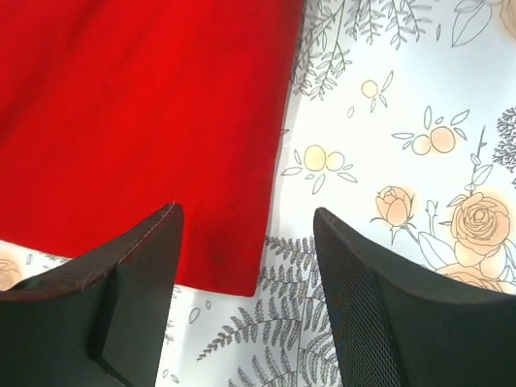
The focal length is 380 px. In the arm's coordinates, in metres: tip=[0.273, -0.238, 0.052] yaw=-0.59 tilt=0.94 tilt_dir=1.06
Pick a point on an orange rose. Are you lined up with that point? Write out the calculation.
Orange rose: at (393, 199)
Going straight down, the gripper lands at: (254, 209)
Gap right in the picture ≈ 0.067 m
Gap up in the picture ≈ 0.005 m
Picture right, in the arm's axes = (cos(yaw), sin(yaw)) = (cos(-0.59), sin(-0.59)) = (0.831, -0.556)
Picture up, in the arm's axes = (-sin(yaw), cos(yaw)) = (0.556, 0.831)
Move = gap right · picture right + gap up · picture up = 0.067 · (0.831, -0.556) + 0.005 · (0.556, 0.831) = (0.058, -0.033) m
Goal = tip + move = (0.273, -0.238) + (0.058, -0.033) = (0.331, -0.271) m
Distance to move = √(0.058² + (-0.033)²) = 0.067 m
Lined up (within 0.02 m)? 0.067 ≥ 0.02, so no
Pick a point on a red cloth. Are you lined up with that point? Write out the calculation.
Red cloth: at (118, 63)
Going straight down, the gripper lands at: (254, 209)
Gap right in the picture ≈ -0.066 m
Gap up in the picture ≈ 0.071 m
Picture right, in the arm's axes = (cos(yaw), sin(yaw)) = (cos(-0.59), sin(-0.59)) = (0.831, -0.556)
Picture up, in the arm's axes = (-sin(yaw), cos(yaw)) = (0.556, 0.831)
Move = gap right · picture right + gap up · picture up = -0.066 · (0.831, -0.556) + 0.071 · (0.556, 0.831) = (-0.015, 0.096) m
Goal = tip + move = (0.273, -0.238) + (-0.015, 0.096) = (0.258, -0.142) m
Distance to move = √((-0.015)² + 0.096²) = 0.097 m
Lined up (within 0.02 m)? 0.097 ≥ 0.02, so no
